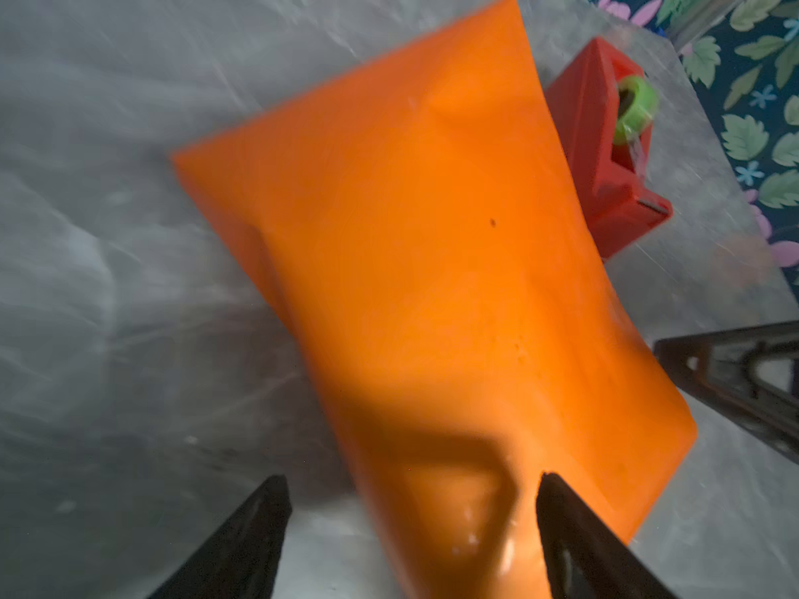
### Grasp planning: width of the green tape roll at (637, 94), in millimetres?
approx. 27mm

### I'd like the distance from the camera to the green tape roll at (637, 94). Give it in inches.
approx. 9.8in

